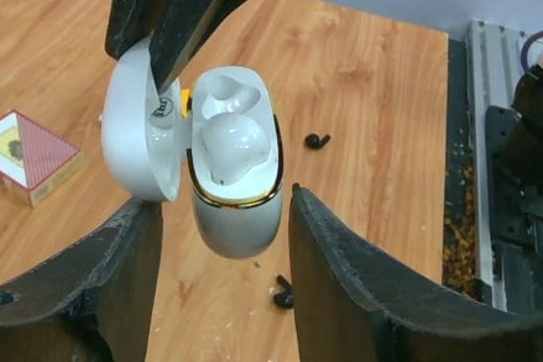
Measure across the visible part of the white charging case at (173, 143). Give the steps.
Physical size ≈ 4.2 cm
Opposite edges: (101, 122), (280, 175)
Apparent size = √((280 − 101)² + (175 − 122)²) = 187 px
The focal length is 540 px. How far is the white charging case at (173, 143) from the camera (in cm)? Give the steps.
Depth = focal length × physical size ÷ apparent size = 540 × 4.2 ÷ 187 = 12.1 cm
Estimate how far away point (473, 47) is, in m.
0.736
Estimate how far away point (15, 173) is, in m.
0.467
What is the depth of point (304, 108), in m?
0.605
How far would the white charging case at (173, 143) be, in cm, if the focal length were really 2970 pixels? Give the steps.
Depth = focal length × physical size ÷ apparent size = 2970 × 4.2 ÷ 187 = 66.7 cm
